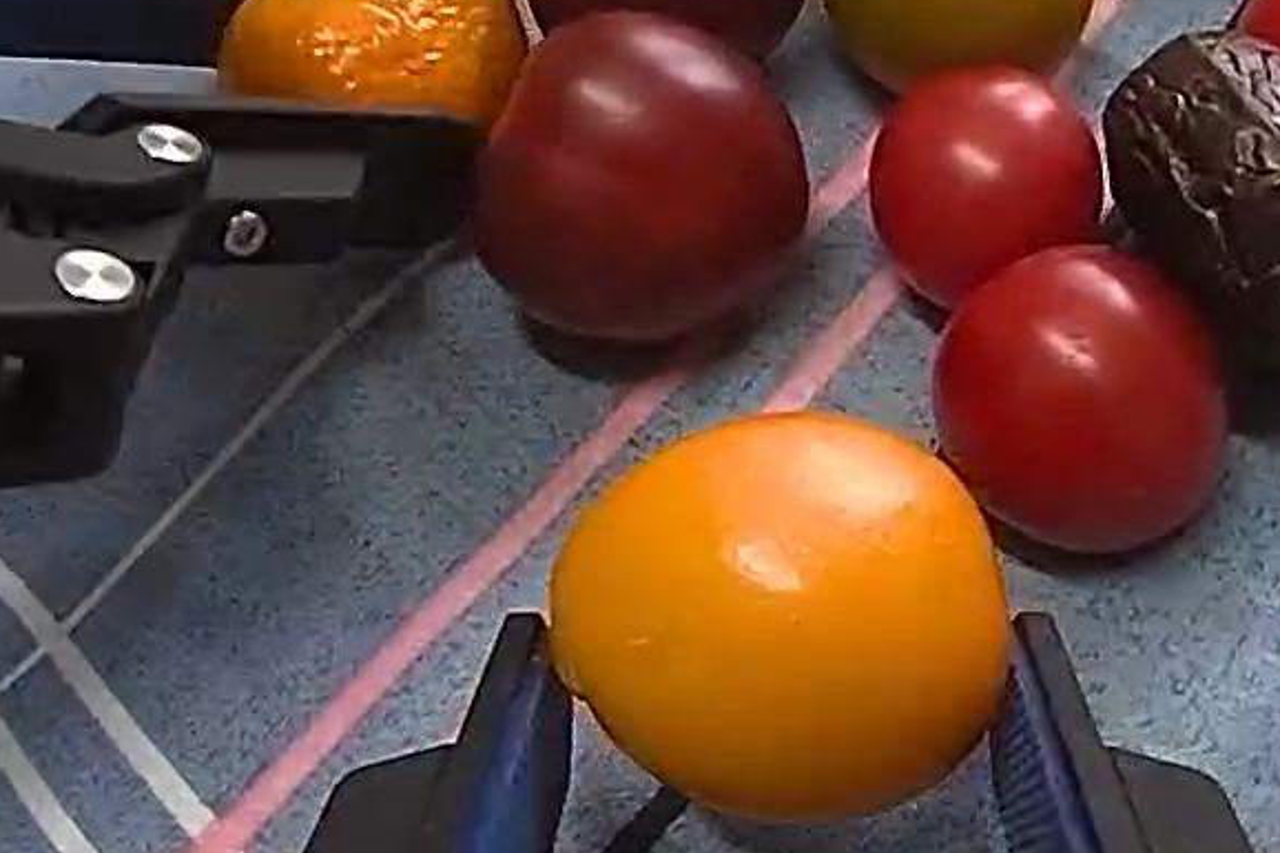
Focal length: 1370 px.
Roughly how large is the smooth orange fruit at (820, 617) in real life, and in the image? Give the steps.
Real span: about 3.8 cm
Edge pixels: (548, 617), (1010, 617)
Span in the image = 1010 - 548 = 462 px
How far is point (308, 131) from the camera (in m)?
0.147
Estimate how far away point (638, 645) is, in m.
0.104
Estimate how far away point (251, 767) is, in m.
0.136
